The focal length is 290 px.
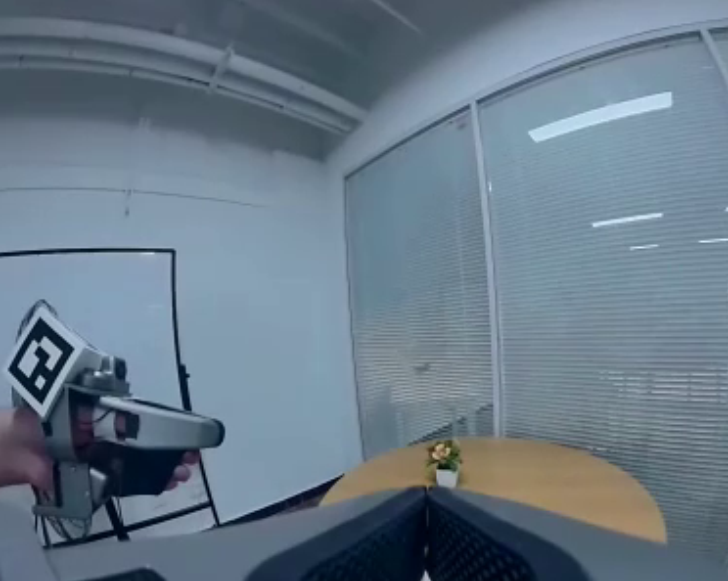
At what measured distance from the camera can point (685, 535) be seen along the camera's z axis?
43.7 centimetres

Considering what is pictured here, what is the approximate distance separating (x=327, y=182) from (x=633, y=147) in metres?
2.050

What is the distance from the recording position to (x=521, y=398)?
43.24 inches

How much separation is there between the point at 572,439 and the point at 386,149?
75.29 inches

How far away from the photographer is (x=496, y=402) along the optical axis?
1.184 m

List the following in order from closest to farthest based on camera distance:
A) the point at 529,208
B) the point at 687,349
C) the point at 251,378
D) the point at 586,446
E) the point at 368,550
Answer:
the point at 368,550, the point at 687,349, the point at 586,446, the point at 529,208, the point at 251,378

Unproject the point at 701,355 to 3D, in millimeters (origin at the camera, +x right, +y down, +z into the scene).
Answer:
(1092, 159, 566)

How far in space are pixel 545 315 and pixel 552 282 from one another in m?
0.141

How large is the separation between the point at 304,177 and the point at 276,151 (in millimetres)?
274

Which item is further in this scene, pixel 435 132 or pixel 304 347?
pixel 304 347

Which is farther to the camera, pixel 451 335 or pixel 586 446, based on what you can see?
pixel 451 335

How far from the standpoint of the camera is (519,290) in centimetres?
115.3

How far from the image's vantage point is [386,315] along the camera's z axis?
183.3 cm

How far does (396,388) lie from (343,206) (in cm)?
135.3

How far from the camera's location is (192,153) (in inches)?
72.95

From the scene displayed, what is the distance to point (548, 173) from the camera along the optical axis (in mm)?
1078

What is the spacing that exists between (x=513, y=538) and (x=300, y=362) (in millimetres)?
2065

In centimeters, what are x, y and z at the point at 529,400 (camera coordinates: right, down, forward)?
(69.7, 45.7, 106.7)

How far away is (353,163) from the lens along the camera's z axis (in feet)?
7.112

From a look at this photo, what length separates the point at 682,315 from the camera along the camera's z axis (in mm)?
637

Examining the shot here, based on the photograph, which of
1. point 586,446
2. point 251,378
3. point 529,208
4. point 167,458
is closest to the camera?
point 167,458

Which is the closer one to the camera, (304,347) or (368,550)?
(368,550)

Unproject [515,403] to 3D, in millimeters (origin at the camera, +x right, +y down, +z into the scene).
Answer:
(659, 491, 1117)
